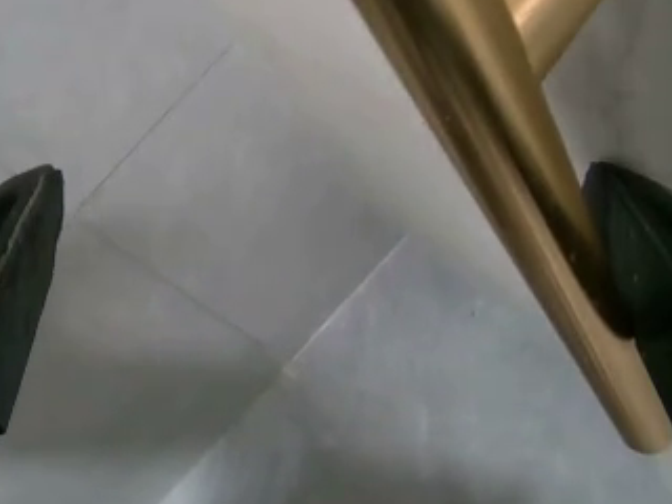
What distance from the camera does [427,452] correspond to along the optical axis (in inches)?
30.85

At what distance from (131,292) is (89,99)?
220 mm

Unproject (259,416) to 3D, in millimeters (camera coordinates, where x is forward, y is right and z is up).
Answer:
(902, -101, -212)

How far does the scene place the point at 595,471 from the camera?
0.699 m

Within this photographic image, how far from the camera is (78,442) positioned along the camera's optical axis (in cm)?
78.0

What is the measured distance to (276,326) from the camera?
0.842 m

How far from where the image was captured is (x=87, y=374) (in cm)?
73.2

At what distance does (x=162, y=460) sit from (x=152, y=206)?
376 millimetres

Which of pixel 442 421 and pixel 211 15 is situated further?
pixel 442 421

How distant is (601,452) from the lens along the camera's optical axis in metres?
0.704

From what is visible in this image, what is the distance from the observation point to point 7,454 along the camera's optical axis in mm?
740

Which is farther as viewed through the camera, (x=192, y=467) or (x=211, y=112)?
(x=192, y=467)

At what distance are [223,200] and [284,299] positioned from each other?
0.572ft

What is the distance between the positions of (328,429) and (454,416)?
0.515 feet

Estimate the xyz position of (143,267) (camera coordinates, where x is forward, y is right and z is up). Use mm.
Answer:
(693, -197, -16)

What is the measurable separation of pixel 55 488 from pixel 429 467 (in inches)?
17.03

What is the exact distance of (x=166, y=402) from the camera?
2.686 ft

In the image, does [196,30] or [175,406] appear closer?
[196,30]

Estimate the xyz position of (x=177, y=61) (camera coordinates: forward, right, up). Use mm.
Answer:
(585, -139, 167)

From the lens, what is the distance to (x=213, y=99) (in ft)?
2.053

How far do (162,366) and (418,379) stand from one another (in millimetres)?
296
